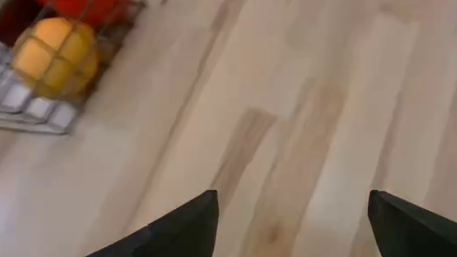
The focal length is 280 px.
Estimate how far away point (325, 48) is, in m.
0.28
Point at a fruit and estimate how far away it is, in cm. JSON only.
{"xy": [68, 72], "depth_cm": 24.2}
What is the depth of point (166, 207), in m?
0.25
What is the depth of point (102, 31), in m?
0.27
